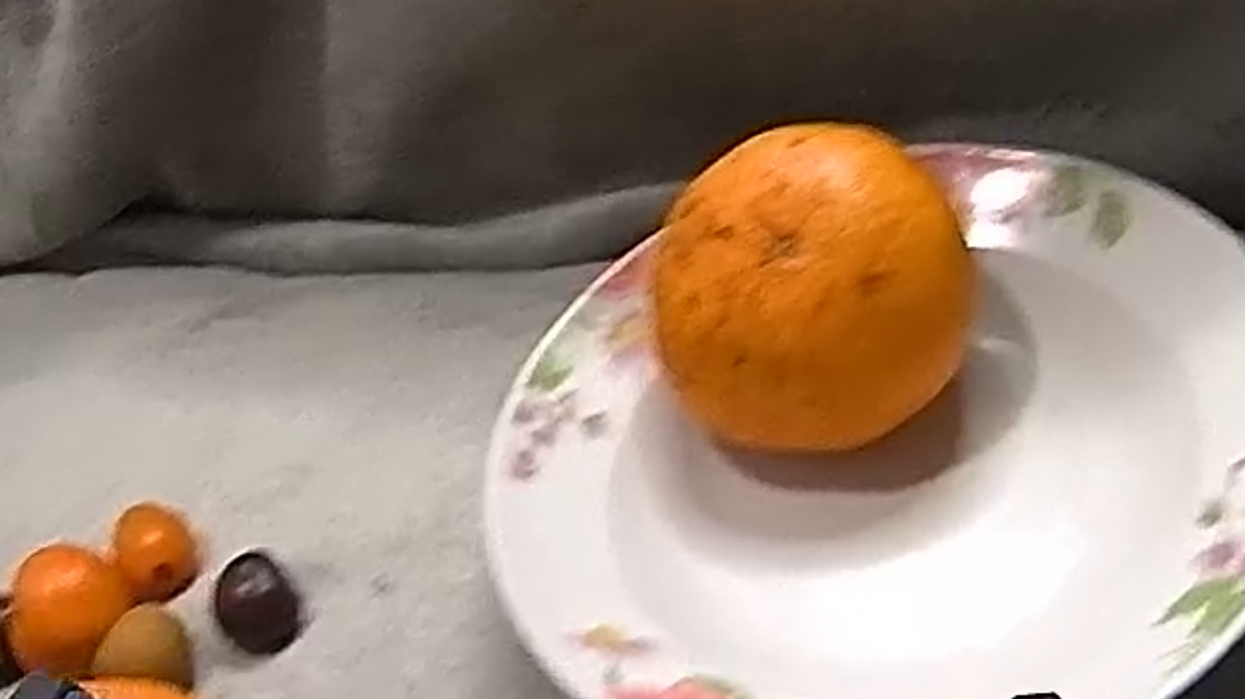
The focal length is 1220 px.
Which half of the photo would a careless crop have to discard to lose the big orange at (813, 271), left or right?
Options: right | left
right
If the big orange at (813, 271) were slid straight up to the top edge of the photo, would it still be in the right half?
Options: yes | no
yes
